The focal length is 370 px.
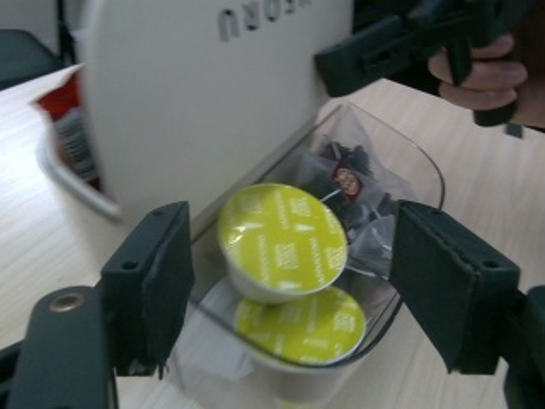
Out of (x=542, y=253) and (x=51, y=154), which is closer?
(x=51, y=154)

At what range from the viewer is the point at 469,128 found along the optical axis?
46.6cm

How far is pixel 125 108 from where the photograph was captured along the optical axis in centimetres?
9.8

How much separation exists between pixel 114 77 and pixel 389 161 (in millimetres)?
179

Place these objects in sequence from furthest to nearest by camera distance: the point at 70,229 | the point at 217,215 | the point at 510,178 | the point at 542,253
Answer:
the point at 510,178, the point at 542,253, the point at 70,229, the point at 217,215

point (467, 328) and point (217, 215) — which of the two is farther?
point (217, 215)

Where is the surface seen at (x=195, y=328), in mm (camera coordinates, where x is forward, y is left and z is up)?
(176, 37, -59)

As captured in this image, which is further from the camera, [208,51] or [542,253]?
[542,253]

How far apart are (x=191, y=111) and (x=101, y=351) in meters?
0.086

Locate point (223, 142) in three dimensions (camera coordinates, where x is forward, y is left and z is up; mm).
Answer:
(142, 19, 24)

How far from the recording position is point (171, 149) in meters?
0.118

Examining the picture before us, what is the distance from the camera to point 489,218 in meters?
0.351

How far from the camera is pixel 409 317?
266 millimetres

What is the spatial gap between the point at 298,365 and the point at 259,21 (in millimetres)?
127

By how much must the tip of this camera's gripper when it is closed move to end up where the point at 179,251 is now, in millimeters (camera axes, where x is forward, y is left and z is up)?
(-30, 26, -3)

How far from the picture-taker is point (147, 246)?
2.89 inches

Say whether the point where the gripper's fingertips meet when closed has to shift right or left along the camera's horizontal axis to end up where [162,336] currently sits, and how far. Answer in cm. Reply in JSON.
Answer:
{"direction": "left", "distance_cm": 2.7}

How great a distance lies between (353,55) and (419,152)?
78 millimetres

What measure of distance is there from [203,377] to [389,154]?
0.168 metres

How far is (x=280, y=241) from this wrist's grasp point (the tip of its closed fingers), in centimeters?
4.3

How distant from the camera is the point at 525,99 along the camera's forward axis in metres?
0.220

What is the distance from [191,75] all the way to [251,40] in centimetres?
3.3

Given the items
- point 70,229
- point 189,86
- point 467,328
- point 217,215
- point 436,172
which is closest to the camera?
point 467,328

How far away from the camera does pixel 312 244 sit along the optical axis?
15.6 cm

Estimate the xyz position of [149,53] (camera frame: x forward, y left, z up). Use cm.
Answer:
(9.9, 3.4, 4.1)

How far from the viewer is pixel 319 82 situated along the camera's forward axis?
19.7cm

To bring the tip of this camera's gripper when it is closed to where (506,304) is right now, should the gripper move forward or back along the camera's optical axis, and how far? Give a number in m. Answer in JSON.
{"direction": "back", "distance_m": 0.045}
